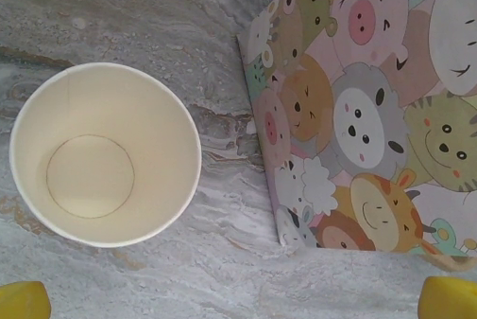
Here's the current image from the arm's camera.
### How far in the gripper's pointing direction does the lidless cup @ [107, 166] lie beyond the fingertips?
0.177m

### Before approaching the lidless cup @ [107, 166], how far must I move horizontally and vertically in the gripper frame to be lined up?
0.092m left, then 0.051m down

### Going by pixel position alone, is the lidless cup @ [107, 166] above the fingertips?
yes

